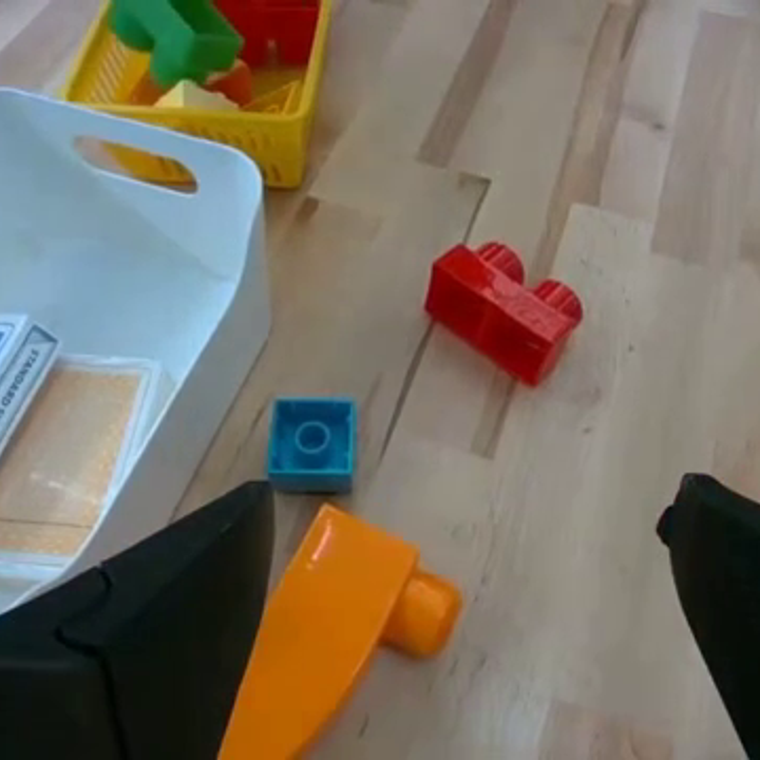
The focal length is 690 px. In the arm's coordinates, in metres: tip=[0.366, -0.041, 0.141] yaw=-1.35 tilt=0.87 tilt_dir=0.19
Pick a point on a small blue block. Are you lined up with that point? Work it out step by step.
Small blue block: pixel (311, 444)
Where the gripper would land, going straight down: (428, 645)
Error right in the picture ≈ -0.045 m
Error up in the picture ≈ 0.076 m
Picture right, in the arm's axes = (cos(yaw), sin(yaw)) = (cos(-1.35), sin(-1.35)) = (0.219, -0.976)
Picture up, in the arm's axes = (-sin(yaw), cos(yaw)) = (0.976, 0.219)
Move = error right × picture right + error up × picture up = -0.045 × (0.219, -0.976) + 0.076 × (0.976, 0.219) = (0.064, 0.061) m
Goal = tip + move = (0.366, -0.041) + (0.064, 0.061) = (0.430, 0.020) m
Length of the move = √(0.064² + 0.061²) = 0.088 m
Lined up (within 0.02 m)? 0.088 ≥ 0.02, so no
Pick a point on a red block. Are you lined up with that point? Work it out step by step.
Red block: pixel (514, 319)
Where the gripper would land, going straight down: (428, 645)
Error right in the picture ≈ 0.036 m
Error up in the picture ≈ 0.125 m
Picture right, in the arm's axes = (cos(yaw), sin(yaw)) = (cos(-1.35), sin(-1.35)) = (0.219, -0.976)
Picture up, in the arm's axes = (-sin(yaw), cos(yaw)) = (0.976, 0.219)
Move = error right × picture right + error up × picture up = 0.036 × (0.219, -0.976) + 0.125 × (0.976, 0.219) = (0.130, -0.008) m
Goal = tip + move = (0.366, -0.041) + (0.130, -0.008) = (0.496, -0.049) m
Length of the move = √(0.130² + (-0.008)²) = 0.130 m
Lined up (within 0.02 m)? 0.130 ≥ 0.02, so no
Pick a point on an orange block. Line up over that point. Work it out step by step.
Orange block: pixel (357, 598)
Where the gripper would land, going straight down: (428, 645)
Error right in the picture ≈ -0.024 m
Error up in the picture ≈ 0.013 m
Picture right, in the arm's axes = (cos(yaw), sin(yaw)) = (cos(-1.35), sin(-1.35)) = (0.219, -0.976)
Picture up, in the arm's axes = (-sin(yaw), cos(yaw)) = (0.976, 0.219)
Move = error right × picture right + error up × picture up = -0.024 × (0.219, -0.976) + 0.013 × (0.976, 0.219) = (0.007, 0.026) m
Goal = tip + move = (0.366, -0.041) + (0.007, 0.026) = (0.373, -0.015) m
Length of the move = √(0.007² + 0.026²) = 0.027 m
Lined up already (within 0.02 m)? 0.027 ≥ 0.02, so no
